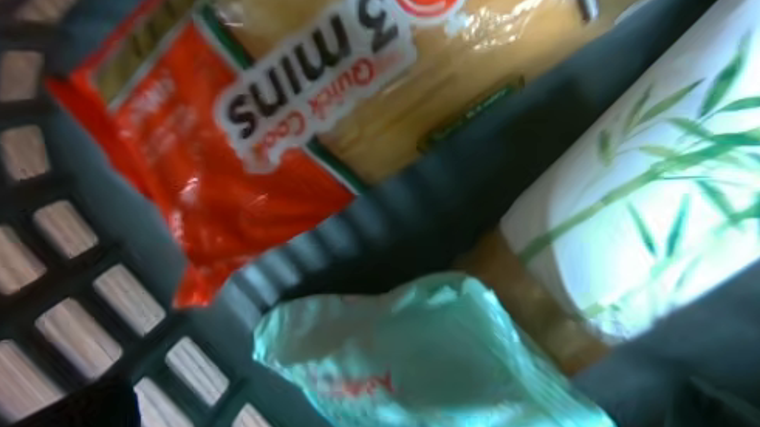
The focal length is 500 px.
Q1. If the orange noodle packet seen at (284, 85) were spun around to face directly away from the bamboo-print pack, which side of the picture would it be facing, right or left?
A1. left

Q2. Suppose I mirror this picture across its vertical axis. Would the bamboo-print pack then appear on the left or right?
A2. left

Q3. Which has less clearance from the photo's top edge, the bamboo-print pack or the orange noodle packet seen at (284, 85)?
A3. the orange noodle packet

